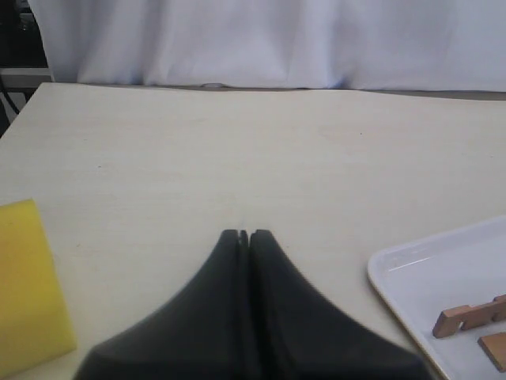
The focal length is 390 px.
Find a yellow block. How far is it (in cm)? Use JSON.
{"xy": [24, 294], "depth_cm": 24.9}
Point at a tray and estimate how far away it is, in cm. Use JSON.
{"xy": [443, 273], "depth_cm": 34.7}
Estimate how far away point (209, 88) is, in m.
0.65
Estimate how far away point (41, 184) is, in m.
0.44
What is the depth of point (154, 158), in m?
0.49
